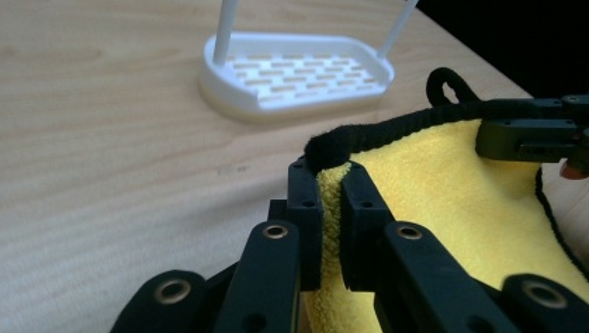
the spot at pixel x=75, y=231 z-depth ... 0.12 metres.
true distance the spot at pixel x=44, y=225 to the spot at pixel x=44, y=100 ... 0.08 metres.
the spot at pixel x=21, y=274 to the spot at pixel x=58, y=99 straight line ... 0.10 metres.
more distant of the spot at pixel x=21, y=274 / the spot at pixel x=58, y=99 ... The spot at pixel x=58, y=99.
